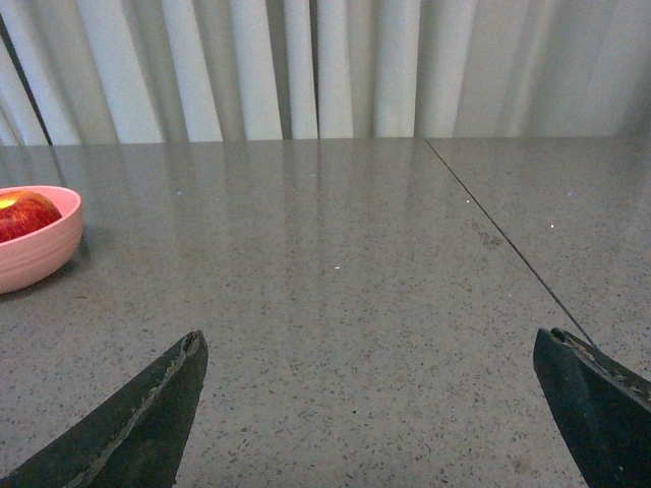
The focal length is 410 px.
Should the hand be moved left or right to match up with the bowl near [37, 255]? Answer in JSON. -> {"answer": "left"}
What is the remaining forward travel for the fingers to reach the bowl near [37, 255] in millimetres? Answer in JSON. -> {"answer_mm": 180}
